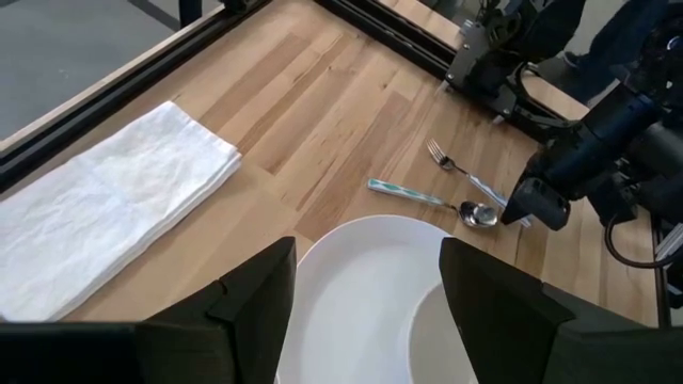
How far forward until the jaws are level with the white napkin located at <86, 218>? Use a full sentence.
In the gripper's forward direction, the gap from the tips to the white napkin located at <86, 218> measures 0.193 meters.
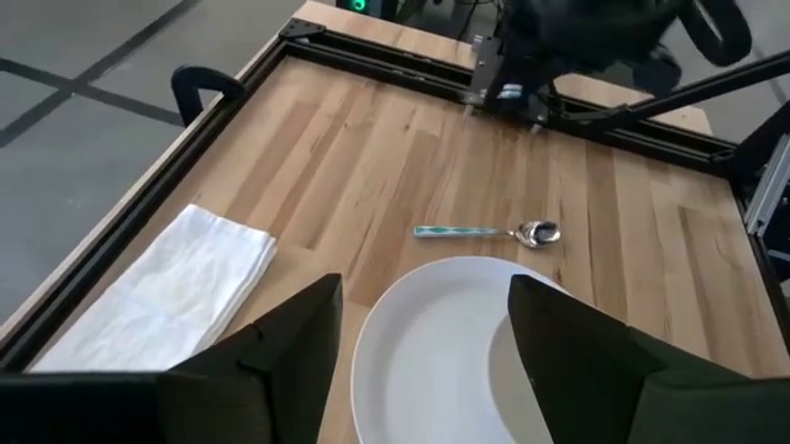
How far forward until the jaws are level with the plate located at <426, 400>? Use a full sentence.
In the gripper's forward direction, the gap from the tips to the plate located at <426, 400> measures 0.195 meters.
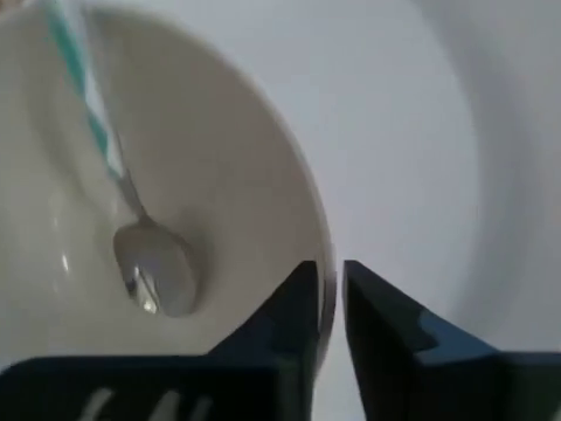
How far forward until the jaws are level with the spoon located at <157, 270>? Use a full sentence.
In the gripper's forward direction, the gap from the tips to the spoon located at <157, 270> measures 0.060 meters.
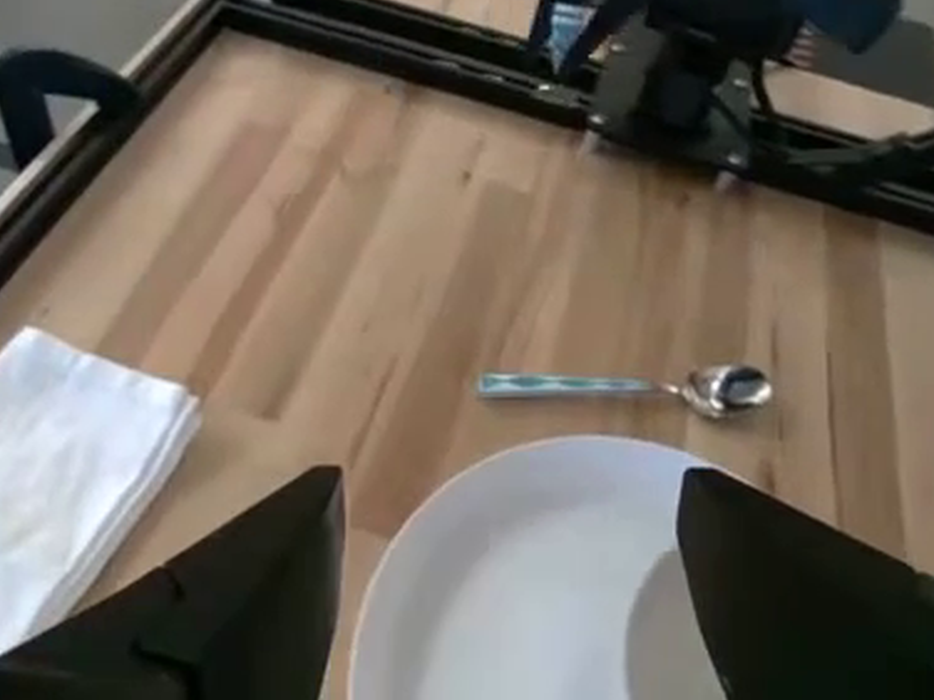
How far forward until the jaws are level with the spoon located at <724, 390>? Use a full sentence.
In the gripper's forward direction, the gap from the tips to the spoon located at <724, 390> measures 0.358 meters.
